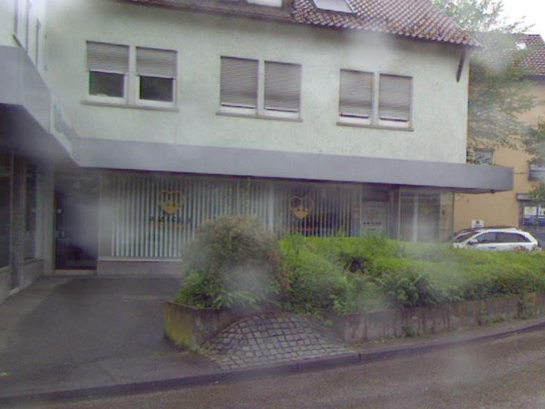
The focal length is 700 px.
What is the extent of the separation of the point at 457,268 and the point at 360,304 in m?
2.54

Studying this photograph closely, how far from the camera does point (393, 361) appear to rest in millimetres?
10590

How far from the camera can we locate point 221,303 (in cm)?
953

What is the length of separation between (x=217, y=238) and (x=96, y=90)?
10.3 meters

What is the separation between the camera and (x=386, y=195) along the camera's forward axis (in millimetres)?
20759

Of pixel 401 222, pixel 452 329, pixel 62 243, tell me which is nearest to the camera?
pixel 452 329

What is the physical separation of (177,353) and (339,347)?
216 cm

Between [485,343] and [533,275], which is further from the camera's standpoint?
[533,275]

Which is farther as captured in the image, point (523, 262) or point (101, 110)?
point (101, 110)

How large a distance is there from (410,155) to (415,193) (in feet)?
13.0

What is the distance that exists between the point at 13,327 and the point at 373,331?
4.98 m

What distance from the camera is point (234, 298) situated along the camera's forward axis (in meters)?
9.70

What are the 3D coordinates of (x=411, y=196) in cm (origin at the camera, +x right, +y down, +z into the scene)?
(409, -23, 2020)

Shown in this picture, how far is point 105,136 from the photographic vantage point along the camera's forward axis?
17.9 metres

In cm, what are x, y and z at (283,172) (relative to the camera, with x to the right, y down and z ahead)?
(34, -80, 1866)

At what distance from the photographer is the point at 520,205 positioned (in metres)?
32.7

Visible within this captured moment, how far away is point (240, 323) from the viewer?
9.41 m

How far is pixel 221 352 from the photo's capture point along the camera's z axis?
8.93 meters

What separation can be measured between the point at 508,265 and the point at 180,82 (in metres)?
9.98

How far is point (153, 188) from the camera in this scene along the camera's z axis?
62.1 feet

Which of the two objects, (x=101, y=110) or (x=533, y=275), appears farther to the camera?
(x=101, y=110)

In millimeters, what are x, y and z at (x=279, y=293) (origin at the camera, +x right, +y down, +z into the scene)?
(113, 1213, 10094)

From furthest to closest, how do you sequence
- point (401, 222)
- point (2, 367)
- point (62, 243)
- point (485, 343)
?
point (401, 222) > point (62, 243) > point (485, 343) > point (2, 367)
